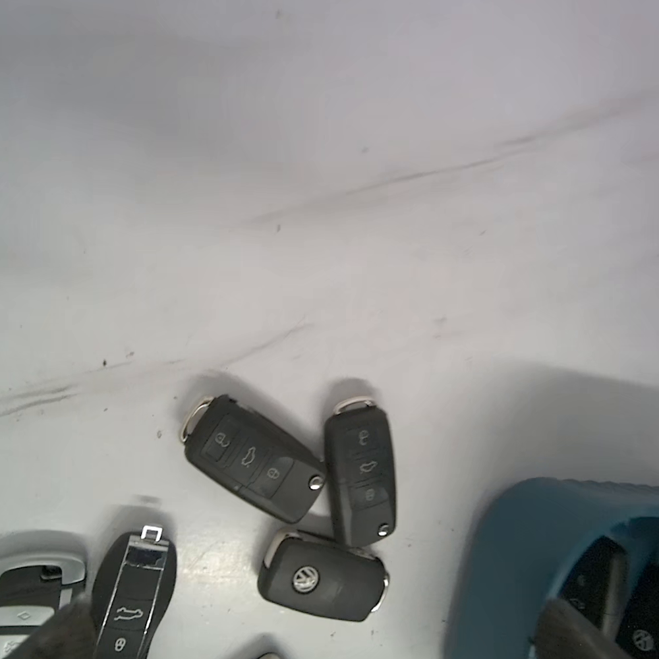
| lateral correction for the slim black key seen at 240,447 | 2.5 cm to the left. |
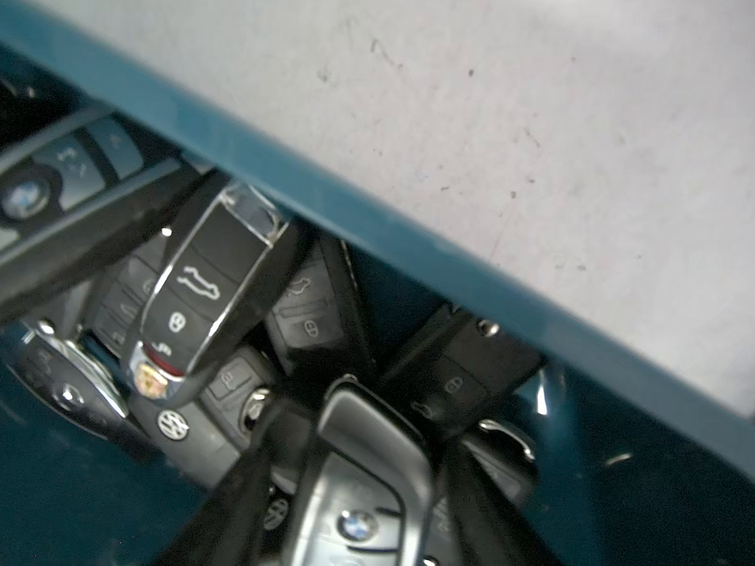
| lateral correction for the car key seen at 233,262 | 3.1 cm to the left. |
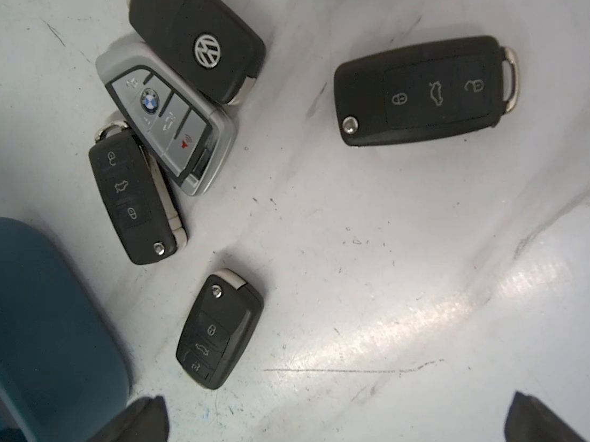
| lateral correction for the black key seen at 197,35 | 6.1 cm to the left. |
